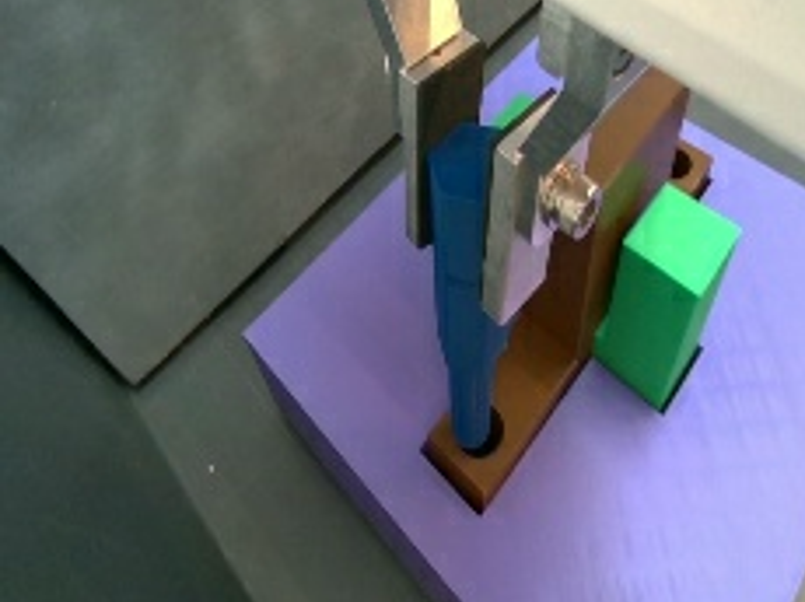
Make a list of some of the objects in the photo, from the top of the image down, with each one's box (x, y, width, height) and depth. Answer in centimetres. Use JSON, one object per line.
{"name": "brown plastic bracket", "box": [424, 70, 286, 444], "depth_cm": 18.0}
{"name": "green rectangular block", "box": [595, 186, 147, 224], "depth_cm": 19.0}

